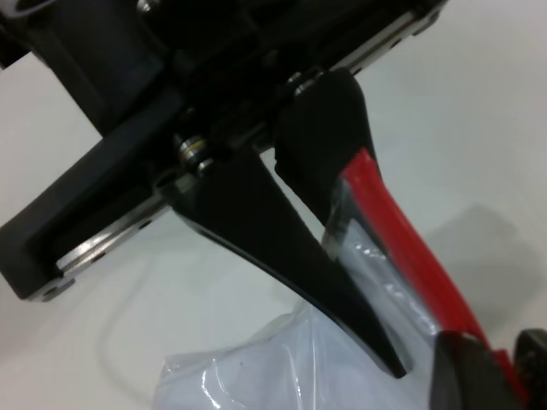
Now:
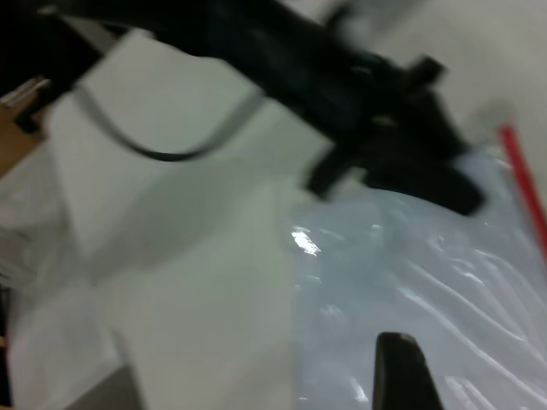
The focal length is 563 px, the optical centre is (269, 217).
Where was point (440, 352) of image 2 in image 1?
out of view
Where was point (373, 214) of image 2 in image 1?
hidden
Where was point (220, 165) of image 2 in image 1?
hidden
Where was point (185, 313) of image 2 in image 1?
out of view
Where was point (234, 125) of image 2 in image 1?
hidden
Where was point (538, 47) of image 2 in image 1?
out of view
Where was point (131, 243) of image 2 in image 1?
out of view
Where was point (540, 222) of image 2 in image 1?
out of view
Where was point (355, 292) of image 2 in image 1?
out of view
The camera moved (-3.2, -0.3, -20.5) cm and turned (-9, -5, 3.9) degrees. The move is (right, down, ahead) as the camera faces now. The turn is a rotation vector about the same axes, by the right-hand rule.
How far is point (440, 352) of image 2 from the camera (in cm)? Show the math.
Match in image 1: out of view, so can't triangulate
Estimated depth ≈ 40.5 cm
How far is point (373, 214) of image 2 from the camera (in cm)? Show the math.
Match in image 1: hidden, so can't triangulate
Estimated depth ≈ 48.1 cm
